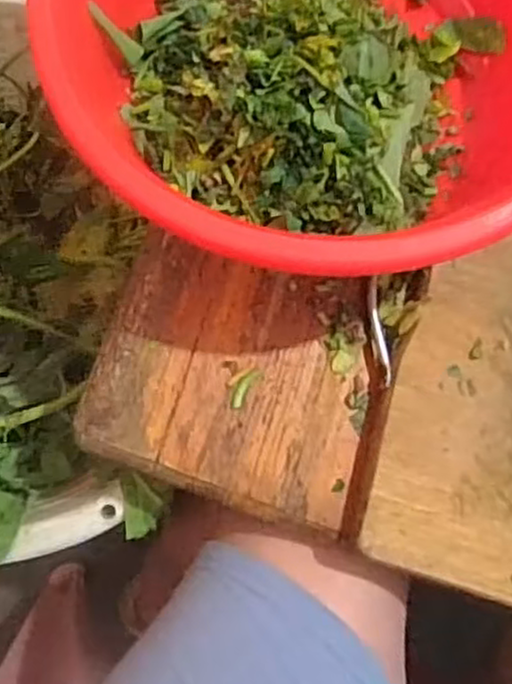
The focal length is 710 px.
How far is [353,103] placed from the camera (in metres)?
0.375

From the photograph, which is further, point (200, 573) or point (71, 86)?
point (200, 573)

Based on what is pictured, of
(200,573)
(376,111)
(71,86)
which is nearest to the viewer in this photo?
(71,86)

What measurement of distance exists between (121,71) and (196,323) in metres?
0.165

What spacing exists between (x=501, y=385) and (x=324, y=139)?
17.3cm

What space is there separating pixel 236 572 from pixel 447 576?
11.5cm

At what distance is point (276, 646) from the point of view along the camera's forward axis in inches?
16.12

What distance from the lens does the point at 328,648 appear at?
41.5 centimetres

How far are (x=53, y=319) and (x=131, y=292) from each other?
18.7 centimetres

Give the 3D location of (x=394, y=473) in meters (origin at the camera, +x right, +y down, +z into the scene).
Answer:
(0.072, 0.068, 0.409)

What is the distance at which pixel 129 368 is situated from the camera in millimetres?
410

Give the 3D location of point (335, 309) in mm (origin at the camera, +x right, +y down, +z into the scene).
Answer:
(45, -21, 433)

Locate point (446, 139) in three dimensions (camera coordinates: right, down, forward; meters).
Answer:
(0.114, -0.124, 0.437)

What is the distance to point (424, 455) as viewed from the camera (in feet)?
1.353

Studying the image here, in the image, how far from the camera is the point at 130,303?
41.6 cm

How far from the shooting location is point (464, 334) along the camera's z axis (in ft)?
1.395

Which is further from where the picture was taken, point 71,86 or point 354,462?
point 354,462

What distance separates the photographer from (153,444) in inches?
16.04

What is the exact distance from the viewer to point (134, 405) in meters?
0.408

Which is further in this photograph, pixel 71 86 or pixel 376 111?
pixel 376 111

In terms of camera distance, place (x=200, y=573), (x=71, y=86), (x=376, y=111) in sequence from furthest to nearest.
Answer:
(x=200, y=573) → (x=376, y=111) → (x=71, y=86)

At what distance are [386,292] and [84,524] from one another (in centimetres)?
24.0

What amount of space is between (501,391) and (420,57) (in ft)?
0.661
